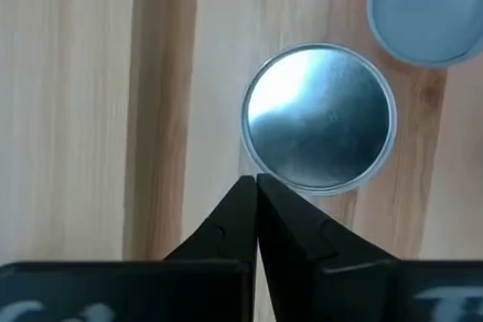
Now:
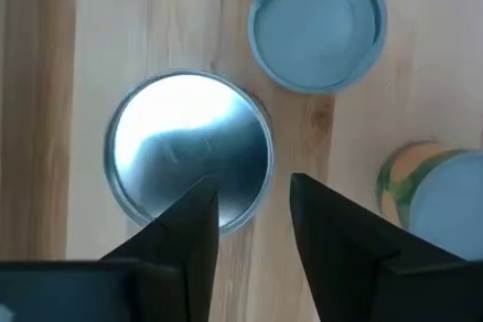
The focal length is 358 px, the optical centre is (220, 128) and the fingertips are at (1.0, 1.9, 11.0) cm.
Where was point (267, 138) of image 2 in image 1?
[390, 106]
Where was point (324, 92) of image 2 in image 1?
[440, 66]
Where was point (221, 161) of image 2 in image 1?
[343, 128]
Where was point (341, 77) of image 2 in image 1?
[461, 51]
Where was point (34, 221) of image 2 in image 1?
[157, 181]
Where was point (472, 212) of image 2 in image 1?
out of view
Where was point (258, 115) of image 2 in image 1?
[382, 84]
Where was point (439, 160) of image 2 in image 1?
out of view
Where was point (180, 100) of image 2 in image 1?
[308, 73]
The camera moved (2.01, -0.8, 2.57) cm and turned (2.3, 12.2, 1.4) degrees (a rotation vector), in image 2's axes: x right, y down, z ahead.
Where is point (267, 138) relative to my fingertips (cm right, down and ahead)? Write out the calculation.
Match in image 1: (390, 106)
Lens distortion: small
With the camera's turn undone = (390, 106) rotated by (-2.3, -12.2, -1.4) degrees = (303, 119)
Parallax in x = 303 - 267 = 36 px
Pixels from centre = 303 - 220 = 83 px
Depth = (focal length * move right - pixels from centre * move ahead) / parallax = (358 * 2.01 - 83 * 2.57) / 36 = (719.58 - 213.31) / 36 = 506.27 / 36 = 14.1 cm
Right of the camera = (x - centre x) * depth / focal length = (267 - 220) * 14.1 / 358 = 1.9 cm
Down from the camera = (y - centre y) * depth / focal length = (138 - 128) * 14.1 / 358 = 0.4 cm
From the fingertips = (right, down, depth) - fingertips = (1.9, 0.4, 14.1) - (1.0, 1.9, 11.0) = (0.9, -1.5, 3.1) cm
Between the fingers? no
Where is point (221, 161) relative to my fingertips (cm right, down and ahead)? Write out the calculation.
Match in image 1: (343, 128)
Lens distortion: small
With the camera's turn undone = (343, 128) rotated by (-2.3, -12.2, -1.4) degrees = (263, 140)
Parallax in x = 263 - 221 = 42 px
Pixels from centre = 263 - 220 = 43 px
Depth = (focal length * move right - pixels from centre * move ahead) / parallax = (358 * 2.01 - 43 * 2.57) / 42 = (719.58 - 110.51) / 42 = 609.07 / 42 = 14.5 cm
Right of the camera = (x - centre x) * depth / focal length = (221 - 220) * 14.5 / 358 = 0.0 cm
Down from the camera = (y - centre y) * depth / focal length = (161 - 128) * 14.5 / 358 = 1.3 cm
From the fingertips = (right, down, depth) - fingertips = (0.0, 1.3, 14.5) - (1.0, 1.9, 11.0) = (-1.0, -0.6, 3.5) cm
Between the fingers? no
